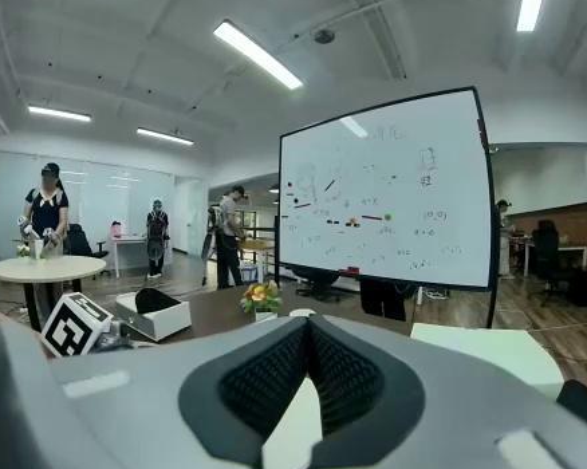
Estimate the true distance between the spot at column 291, row 55 and the spot at column 176, row 160. Use metres. Format: JSON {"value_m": 3.95}
The spot at column 291, row 55 is how far from the camera, in metres? Format: JSON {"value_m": 2.41}
What is the depth value of the spot at column 149, row 144, in metres? Format: JSON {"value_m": 4.25}
How far from the camera would you say the spot at column 350, row 261 is, in metres? Format: JSON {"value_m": 1.03}
How far is the spot at column 350, row 261 away from the spot at column 323, row 178, in metres? Format: JSON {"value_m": 0.49}
Where along the depth axis is the spot at column 176, row 160, counting from the camera, in metres? Format: JSON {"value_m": 4.81}
i need the depth for the spot at column 287, row 168
Use metres. Format: JSON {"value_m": 1.30}
